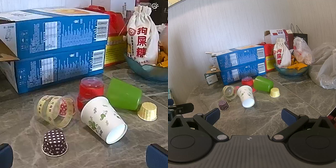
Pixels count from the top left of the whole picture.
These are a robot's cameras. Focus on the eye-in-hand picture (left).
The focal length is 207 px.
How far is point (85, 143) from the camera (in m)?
0.40
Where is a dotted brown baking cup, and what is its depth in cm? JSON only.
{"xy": [54, 143], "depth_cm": 35.4}
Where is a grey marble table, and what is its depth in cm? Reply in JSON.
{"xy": [79, 167], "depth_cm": 34.1}
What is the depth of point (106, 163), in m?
0.35
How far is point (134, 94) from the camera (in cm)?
46.9
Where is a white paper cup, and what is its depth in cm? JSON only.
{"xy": [104, 119], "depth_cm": 38.1}
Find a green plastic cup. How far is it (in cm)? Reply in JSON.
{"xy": [124, 94], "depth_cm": 47.0}
